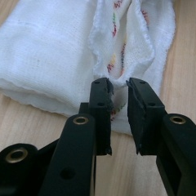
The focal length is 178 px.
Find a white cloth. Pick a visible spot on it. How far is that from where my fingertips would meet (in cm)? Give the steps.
Where the fingertips would meet: pixel (113, 90), depth ≈ 10.8 cm
White cloth: pixel (43, 61), depth ≈ 12.2 cm
Ahead = object depth - fingertip depth = 12.2 - 10.8 = 1.4 cm
Right of the fingertips ≈ -4.8 cm
Down from the fingertips ≈ -2.1 cm
Straight-line distance = √(ahead² + right² + down²) = √(1.4² + (-4.8)² + (-2.1)²) = 5.4 cm
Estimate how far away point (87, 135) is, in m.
0.066
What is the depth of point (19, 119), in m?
0.137
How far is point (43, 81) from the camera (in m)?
0.119
